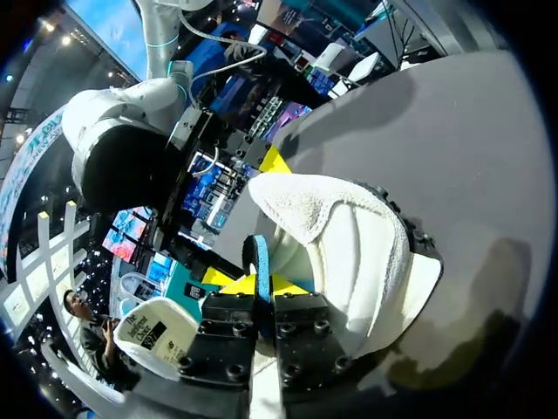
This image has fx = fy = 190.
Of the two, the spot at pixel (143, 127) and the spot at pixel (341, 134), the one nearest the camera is the spot at pixel (143, 127).
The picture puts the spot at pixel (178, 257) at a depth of 15 centimeters.
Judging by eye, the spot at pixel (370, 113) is 24 centimeters from the camera.
